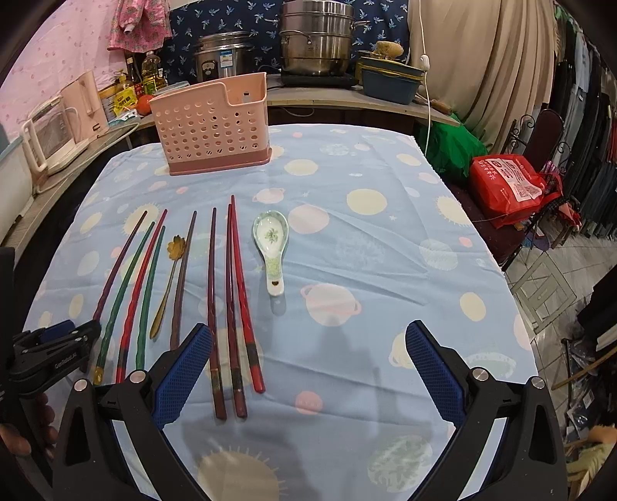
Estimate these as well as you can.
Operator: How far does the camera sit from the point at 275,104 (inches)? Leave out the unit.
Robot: 22.4
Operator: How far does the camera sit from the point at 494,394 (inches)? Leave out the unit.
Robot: 2.0
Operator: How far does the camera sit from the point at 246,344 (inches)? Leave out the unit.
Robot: 7.0
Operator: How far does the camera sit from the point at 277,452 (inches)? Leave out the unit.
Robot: 5.0
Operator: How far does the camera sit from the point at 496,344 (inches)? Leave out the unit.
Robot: 6.8
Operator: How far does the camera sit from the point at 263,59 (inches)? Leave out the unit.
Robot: 34.3
